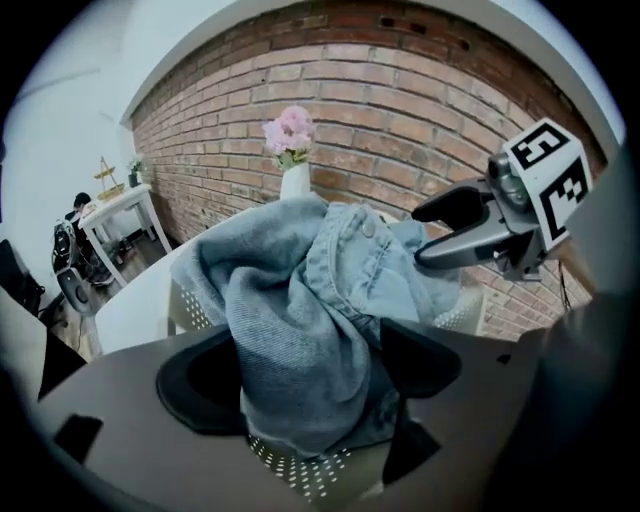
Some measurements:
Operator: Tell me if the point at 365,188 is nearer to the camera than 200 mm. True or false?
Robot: false
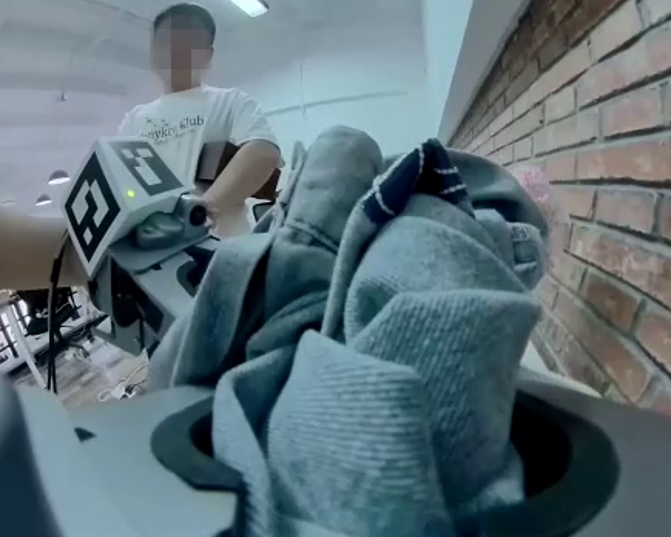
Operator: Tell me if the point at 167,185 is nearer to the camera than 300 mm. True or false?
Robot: true
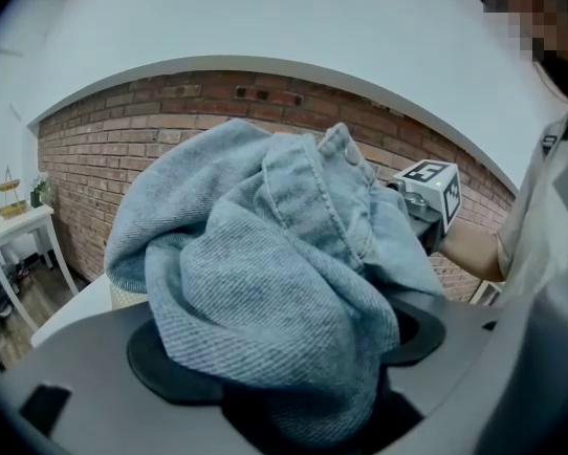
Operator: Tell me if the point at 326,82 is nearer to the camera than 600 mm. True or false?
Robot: true
